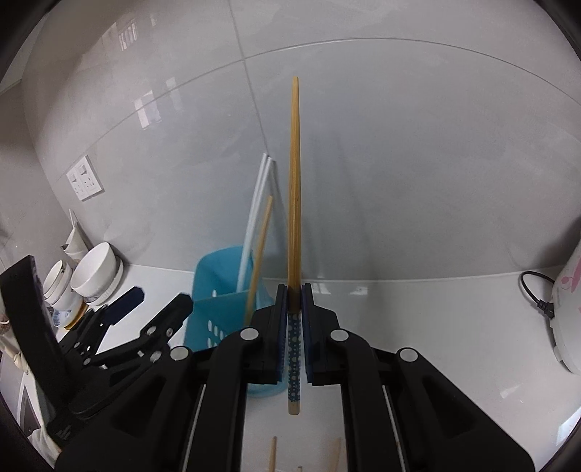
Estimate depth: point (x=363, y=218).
27.2 cm
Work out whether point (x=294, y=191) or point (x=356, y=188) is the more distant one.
Point (x=356, y=188)
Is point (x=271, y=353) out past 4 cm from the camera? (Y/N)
Y
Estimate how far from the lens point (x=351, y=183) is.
24.3 cm
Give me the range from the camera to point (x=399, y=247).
29.0 cm
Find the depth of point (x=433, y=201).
23.0 cm
